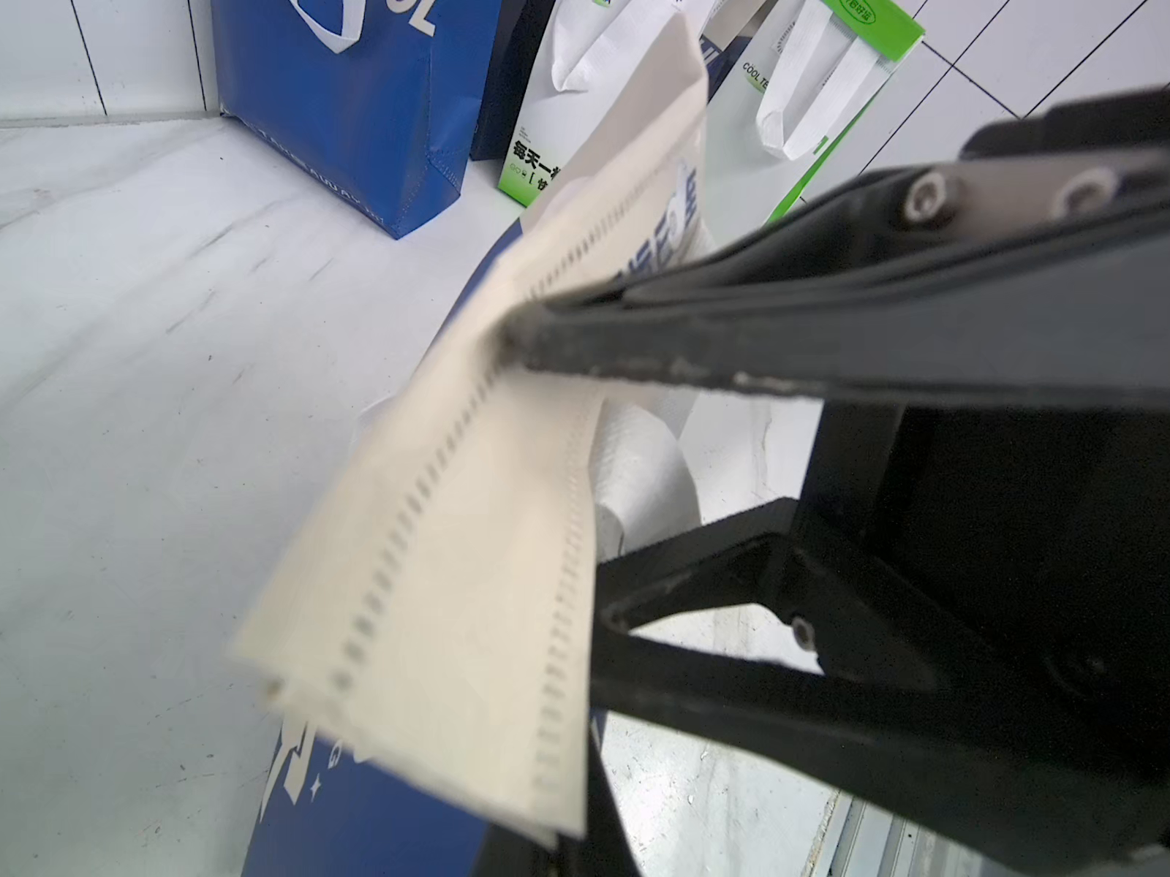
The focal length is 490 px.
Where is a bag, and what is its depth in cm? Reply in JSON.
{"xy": [363, 96], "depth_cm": 36.1}
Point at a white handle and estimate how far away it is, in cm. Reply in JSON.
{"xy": [334, 41], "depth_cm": 34.4}
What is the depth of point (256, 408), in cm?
30.7
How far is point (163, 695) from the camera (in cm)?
22.3
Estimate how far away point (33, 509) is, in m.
0.239
